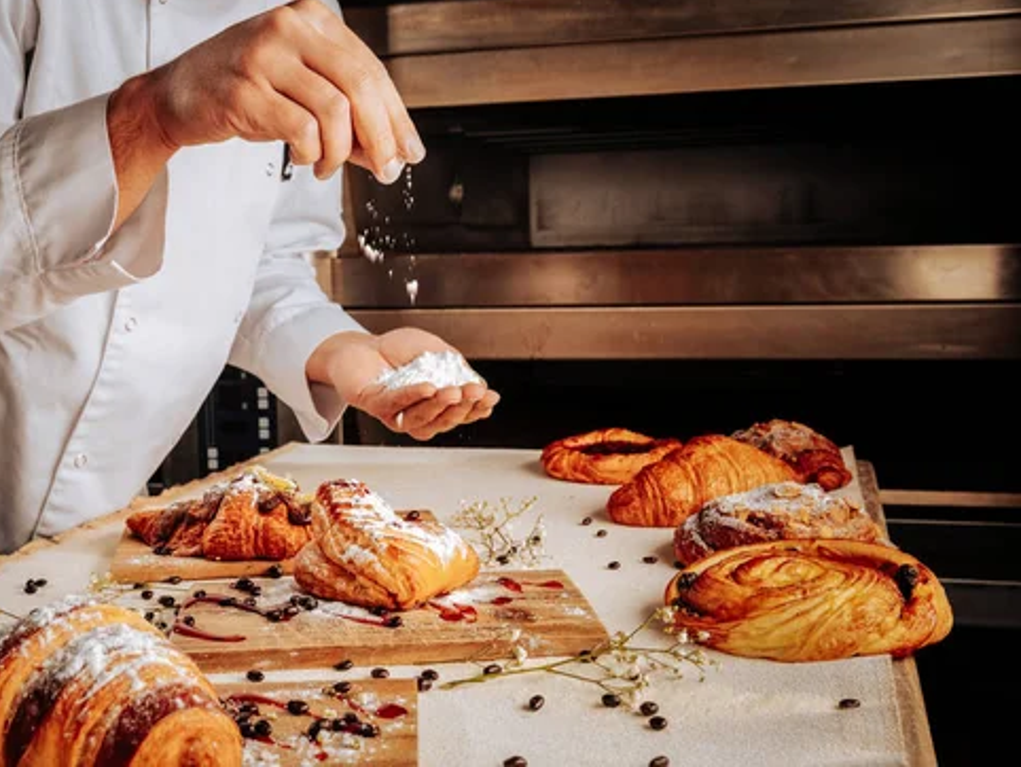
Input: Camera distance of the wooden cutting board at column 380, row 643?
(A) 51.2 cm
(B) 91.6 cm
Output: B
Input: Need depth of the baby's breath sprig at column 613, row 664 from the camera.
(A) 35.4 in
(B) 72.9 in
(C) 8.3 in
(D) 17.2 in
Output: A
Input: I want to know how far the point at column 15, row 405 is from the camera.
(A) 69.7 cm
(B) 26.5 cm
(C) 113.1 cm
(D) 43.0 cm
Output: C
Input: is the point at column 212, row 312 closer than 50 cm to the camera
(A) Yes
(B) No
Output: B
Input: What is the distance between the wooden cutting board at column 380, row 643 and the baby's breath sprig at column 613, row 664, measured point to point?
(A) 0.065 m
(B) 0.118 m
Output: B
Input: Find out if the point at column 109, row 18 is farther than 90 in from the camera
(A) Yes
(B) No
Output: B
